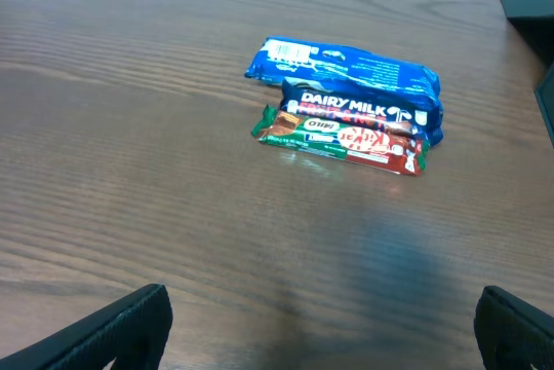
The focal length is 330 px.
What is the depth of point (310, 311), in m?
0.201
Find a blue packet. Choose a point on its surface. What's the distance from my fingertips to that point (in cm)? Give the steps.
Where the fingertips would meet: at (317, 303), depth ≈ 9.5 cm
Blue packet: at (337, 68), depth ≈ 28.9 cm
Ahead = object depth - fingertip depth = 28.9 - 9.5 = 19.4 cm
Right of the fingertips ≈ 1.5 cm
Down from the fingertips ≈ -13.5 cm
Distance = sqrt(ahead^2 + right^2 + down^2) = sqrt(19.4^2 + 1.5^2 + (-13.5)^2) = 23.7 cm
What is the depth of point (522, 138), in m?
0.304
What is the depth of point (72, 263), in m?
0.211
